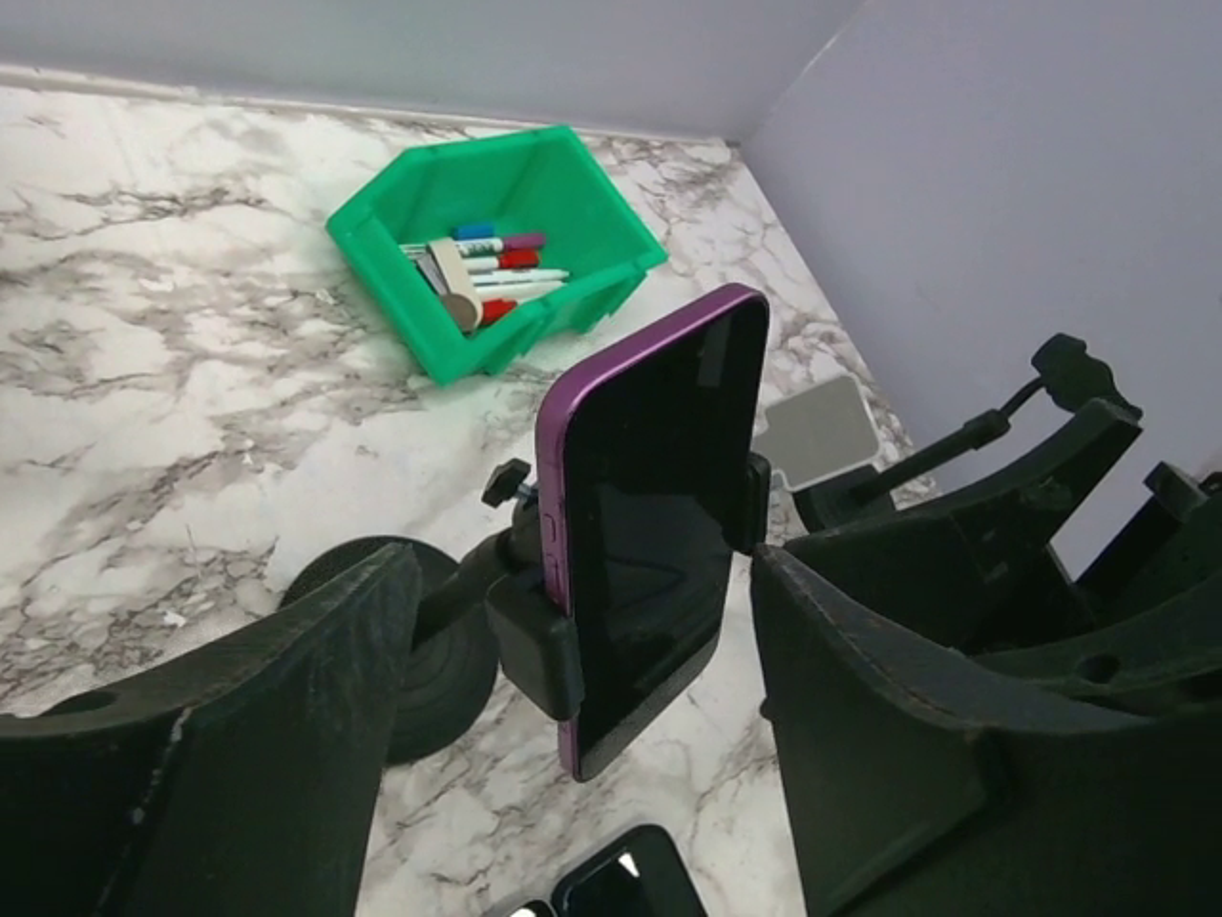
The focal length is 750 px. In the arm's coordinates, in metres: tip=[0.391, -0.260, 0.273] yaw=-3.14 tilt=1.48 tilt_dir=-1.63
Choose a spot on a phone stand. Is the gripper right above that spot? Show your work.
Phone stand: at (516, 629)
Going straight down, the gripper lands at: (505, 620)
Error right in the image ≈ 0.004 m
Error up in the image ≈ 0.000 m
Image right, in the arm's axes = (cos(yaw), sin(yaw)) = (cos(-3.14), sin(-3.14)) = (-1.000, -0.002)
Image up, in the arm's axes = (-sin(yaw), cos(yaw)) = (0.002, -1.000)
Move = error right * image right + error up * image up = 0.004 * (-1.000, -0.002) + 0.000 * (0.002, -1.000) = (-0.004, 0.000) m
Target = tip + move = (0.391, -0.260) + (-0.004, 0.000) = (0.387, -0.260) m
Distance to move = sqrt((-0.004)^2 + 0.000^2) = 0.004 m
Lined up (within 0.02 m)? 0.004 < 0.02, so yes
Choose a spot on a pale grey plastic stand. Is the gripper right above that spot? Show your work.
Pale grey plastic stand: at (821, 434)
Going straight down, the gripper lands at: (505, 620)
Error right in the image ≈ 0.259 m
Error up in the image ≈ 0.225 m
Image right, in the arm's axes = (cos(yaw), sin(yaw)) = (cos(-3.14), sin(-3.14)) = (-1.000, -0.002)
Image up, in the arm's axes = (-sin(yaw), cos(yaw)) = (0.002, -1.000)
Move = error right * image right + error up * image up = 0.259 * (-1.000, -0.002) + 0.225 * (0.002, -1.000) = (-0.259, -0.226) m
Target = tip + move = (0.391, -0.260) + (-0.259, -0.226) = (0.132, -0.486) m
Distance to move = sqrt((-0.259)^2 + (-0.226)^2) = 0.344 m
Lined up (within 0.02 m)? 0.344 >= 0.02, so no
